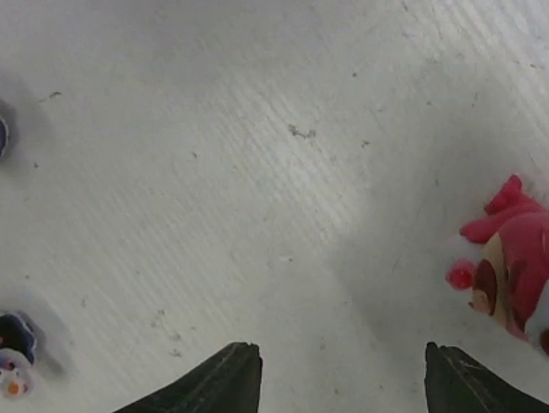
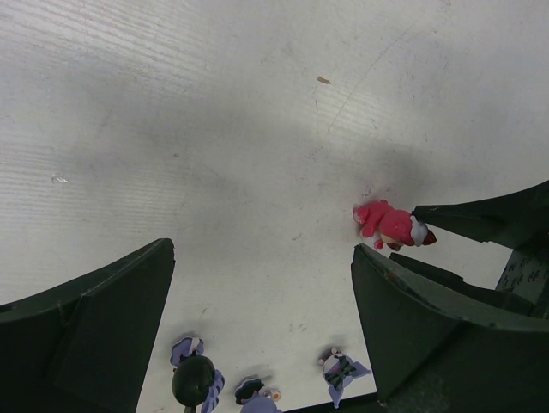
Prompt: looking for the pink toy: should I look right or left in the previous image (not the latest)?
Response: right

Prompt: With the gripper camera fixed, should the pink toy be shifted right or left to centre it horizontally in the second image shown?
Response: left

